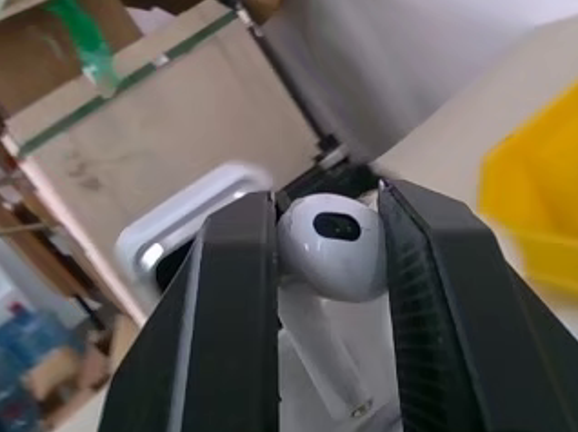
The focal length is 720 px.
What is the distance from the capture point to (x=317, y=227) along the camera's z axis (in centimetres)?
10.1

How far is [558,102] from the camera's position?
0.45 metres

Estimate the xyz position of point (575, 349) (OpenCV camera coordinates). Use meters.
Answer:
(0.027, 0.012, 0.068)

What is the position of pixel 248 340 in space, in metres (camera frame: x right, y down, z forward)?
(-0.004, 0.011, 0.066)

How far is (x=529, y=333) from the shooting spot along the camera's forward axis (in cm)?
6.7

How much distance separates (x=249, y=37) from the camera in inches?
49.29

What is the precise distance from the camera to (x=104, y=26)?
46.42 inches

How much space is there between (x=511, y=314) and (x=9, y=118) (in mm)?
1181

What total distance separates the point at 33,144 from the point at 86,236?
0.17 meters

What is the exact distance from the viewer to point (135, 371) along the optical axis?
6.7 centimetres

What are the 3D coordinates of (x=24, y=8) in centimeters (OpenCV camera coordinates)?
(-41.2, -32.4, 108.7)

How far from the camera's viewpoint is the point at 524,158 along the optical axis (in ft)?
1.45

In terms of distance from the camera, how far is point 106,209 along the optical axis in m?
1.18

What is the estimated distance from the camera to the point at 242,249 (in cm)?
7.8
